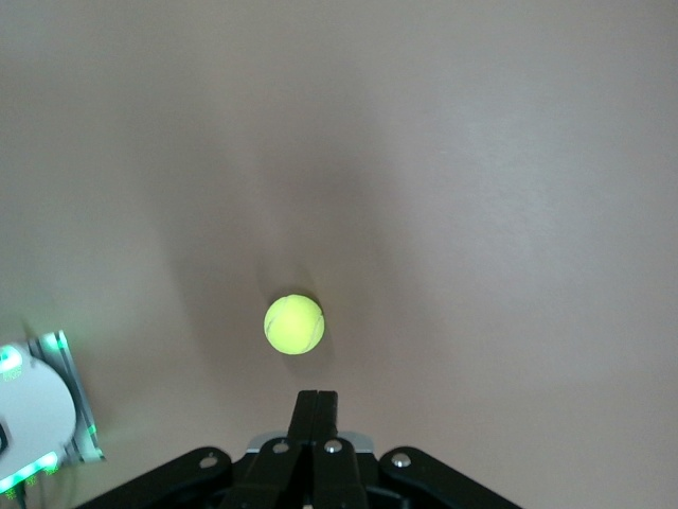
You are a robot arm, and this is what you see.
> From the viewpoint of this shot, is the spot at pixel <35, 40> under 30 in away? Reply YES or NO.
YES.
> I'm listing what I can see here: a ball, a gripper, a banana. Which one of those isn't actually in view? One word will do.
Banana
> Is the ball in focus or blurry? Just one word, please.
Focused
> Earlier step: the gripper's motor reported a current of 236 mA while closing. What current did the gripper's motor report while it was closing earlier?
236 mA
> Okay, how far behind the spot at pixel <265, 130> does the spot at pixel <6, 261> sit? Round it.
4 in.
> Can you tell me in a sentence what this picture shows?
A tennis ball sits on a plain greyish surface in front of a black gripper, with part of a white device with glowing green lights at the left edge.
